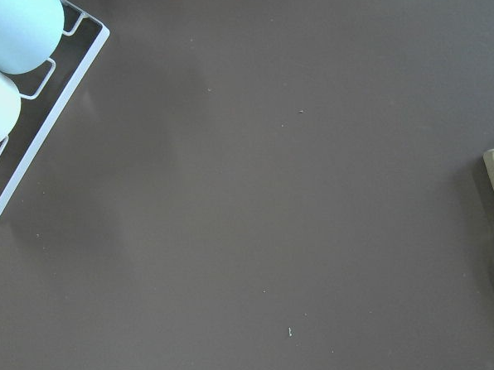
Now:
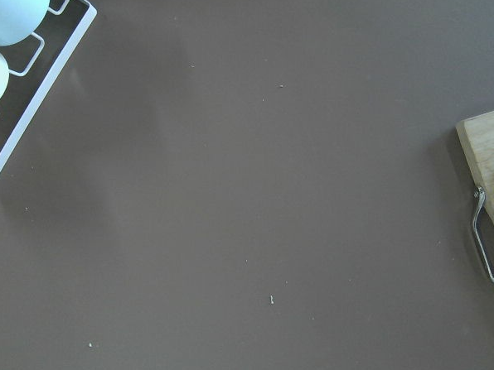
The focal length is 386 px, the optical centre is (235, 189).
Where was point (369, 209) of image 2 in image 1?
[391, 240]
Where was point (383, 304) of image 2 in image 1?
[405, 338]
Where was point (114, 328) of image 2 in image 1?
[128, 358]
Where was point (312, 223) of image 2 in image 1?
[332, 253]
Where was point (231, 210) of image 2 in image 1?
[249, 239]
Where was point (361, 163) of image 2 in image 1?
[384, 192]
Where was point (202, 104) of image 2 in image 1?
[219, 129]
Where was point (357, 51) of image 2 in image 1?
[381, 76]
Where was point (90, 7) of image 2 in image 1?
[103, 27]
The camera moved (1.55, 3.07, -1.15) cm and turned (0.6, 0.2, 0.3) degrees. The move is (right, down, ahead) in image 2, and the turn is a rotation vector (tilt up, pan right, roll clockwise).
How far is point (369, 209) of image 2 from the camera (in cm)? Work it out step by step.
Match in image 1: (391, 240)
Lens distortion: small
With the camera's turn undone = (391, 240) rotated by (-0.6, -0.2, -0.3) degrees = (390, 243)
Shift in y = 243 - 209 = 34 px
Pixels from centre = 243 - 189 = 54 px
Depth = (focal length · move down - pixels from centre · move ahead) / shift = (386 · 3.07 - 54 · (-1.15)) / 34 = (1185.02 - (-62.1)) / 34 = 1247.12 / 34 = 36.7 cm
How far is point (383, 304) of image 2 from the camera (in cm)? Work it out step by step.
Match in image 1: (405, 338)
Lens distortion: small
With the camera's turn undone = (405, 338) rotated by (-0.6, -0.2, -0.3) degrees = (405, 342)
Shift in y = 342 - 304 = 38 px
Pixels from centre = 342 - 189 = 153 px
Depth = (focal length · move down - pixels from centre · move ahead) / shift = (386 · 3.07 - 153 · (-1.15)) / 38 = (1185.02 - (-175.95)) / 38 = 1360.97 / 38 = 35.8 cm
